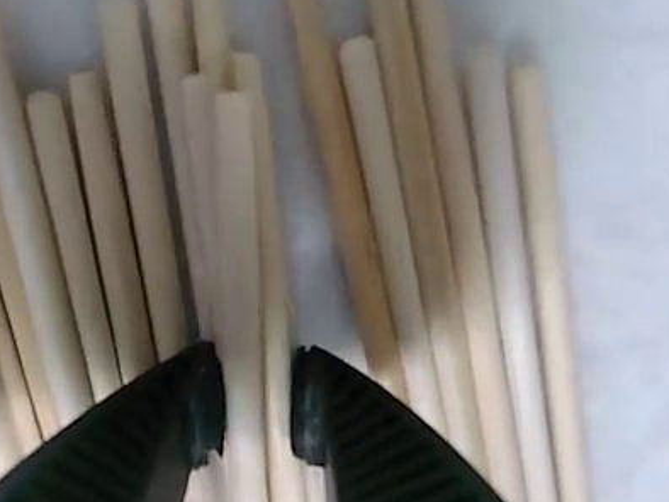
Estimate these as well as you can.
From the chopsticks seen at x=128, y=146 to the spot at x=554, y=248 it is 8 centimeters.
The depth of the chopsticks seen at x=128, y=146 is 12 centimeters.
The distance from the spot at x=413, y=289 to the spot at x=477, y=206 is 2 centimeters.
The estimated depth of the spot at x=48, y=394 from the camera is 13 centimeters.
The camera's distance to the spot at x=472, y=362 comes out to 14 centimeters.
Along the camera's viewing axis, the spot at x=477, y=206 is 14 centimeters out.
